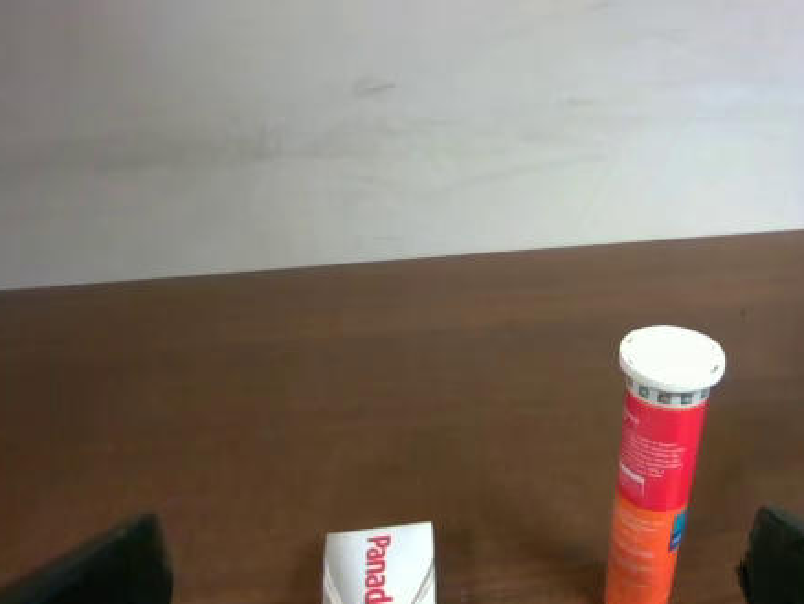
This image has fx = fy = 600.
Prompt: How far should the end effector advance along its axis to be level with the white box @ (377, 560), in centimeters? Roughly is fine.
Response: 12 cm

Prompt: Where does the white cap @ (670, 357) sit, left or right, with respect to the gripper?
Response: right

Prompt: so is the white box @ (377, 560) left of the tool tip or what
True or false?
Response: true

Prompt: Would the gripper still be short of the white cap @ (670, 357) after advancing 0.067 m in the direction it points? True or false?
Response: true

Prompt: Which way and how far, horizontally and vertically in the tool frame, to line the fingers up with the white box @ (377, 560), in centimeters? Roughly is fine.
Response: left: 4 cm, then down: 13 cm

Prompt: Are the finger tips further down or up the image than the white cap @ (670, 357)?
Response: down

